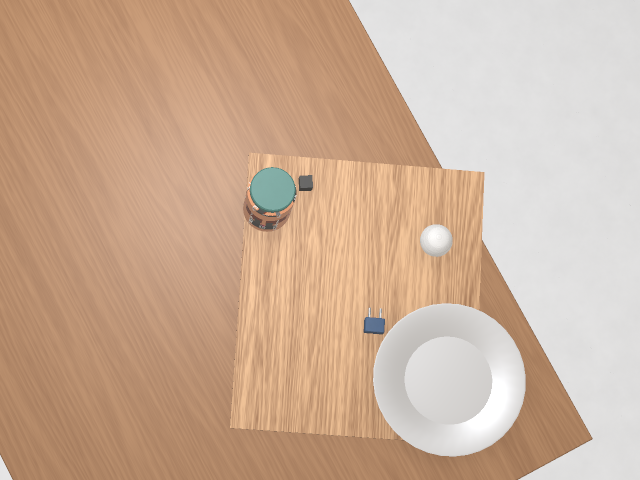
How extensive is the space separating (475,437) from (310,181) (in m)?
0.527

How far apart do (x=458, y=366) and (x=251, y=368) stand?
14.10 inches

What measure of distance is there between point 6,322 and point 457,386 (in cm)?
78.0

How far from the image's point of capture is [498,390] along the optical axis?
328.8 centimetres

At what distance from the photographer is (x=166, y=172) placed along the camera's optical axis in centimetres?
332.6

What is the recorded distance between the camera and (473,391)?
3.287m

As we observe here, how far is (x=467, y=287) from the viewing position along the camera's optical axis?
3332 millimetres

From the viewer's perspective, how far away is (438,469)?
3257 mm

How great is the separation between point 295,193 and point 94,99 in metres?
0.415

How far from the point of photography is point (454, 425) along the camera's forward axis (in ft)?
10.727

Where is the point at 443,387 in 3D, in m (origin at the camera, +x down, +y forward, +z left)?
(0.254, 3.283, -0.213)

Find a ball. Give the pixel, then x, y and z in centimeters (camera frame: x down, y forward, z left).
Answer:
[436,240], at (0.1, 328.7, -20.1)

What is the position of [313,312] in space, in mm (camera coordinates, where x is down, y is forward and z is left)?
(125, 3294, 11)

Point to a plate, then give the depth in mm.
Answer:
[449,379], 3287 mm

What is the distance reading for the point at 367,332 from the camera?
3287mm

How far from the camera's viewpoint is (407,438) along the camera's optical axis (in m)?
3.245
